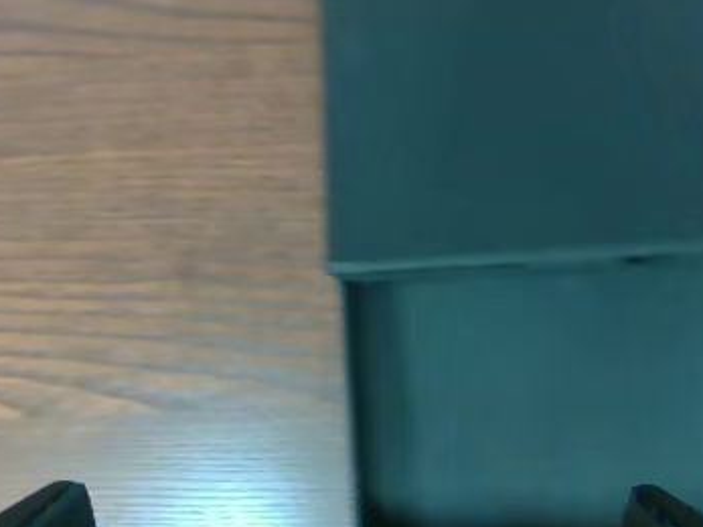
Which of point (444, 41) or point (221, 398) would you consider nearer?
point (444, 41)

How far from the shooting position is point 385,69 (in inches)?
12.30

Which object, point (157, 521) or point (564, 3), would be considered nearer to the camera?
point (564, 3)

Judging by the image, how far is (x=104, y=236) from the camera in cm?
35.3

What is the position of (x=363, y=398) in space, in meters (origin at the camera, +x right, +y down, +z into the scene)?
(0.006, 0.070, 0.339)

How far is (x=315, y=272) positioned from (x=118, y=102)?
0.462 ft

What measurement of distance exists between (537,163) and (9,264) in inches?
10.97

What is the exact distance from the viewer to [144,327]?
1.148 ft

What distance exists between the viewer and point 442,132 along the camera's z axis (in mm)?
289

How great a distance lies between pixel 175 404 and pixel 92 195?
0.396 feet

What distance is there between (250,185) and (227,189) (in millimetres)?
12

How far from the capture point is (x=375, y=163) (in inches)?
11.20

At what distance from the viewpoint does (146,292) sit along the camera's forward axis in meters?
0.351

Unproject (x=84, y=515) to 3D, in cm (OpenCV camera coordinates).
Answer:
(-3.9, 3.7, 9.5)

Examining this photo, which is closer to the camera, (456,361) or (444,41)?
(444,41)

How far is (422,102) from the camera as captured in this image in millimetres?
299

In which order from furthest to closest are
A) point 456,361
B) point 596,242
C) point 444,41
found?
point 456,361 → point 444,41 → point 596,242

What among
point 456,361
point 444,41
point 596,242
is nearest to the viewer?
point 596,242

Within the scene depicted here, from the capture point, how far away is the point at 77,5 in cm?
36.0

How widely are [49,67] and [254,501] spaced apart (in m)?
0.258

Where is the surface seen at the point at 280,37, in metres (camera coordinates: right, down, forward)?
(-0.038, -0.120, 0.353)

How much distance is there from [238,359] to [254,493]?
0.071 metres

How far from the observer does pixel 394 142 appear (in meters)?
0.289
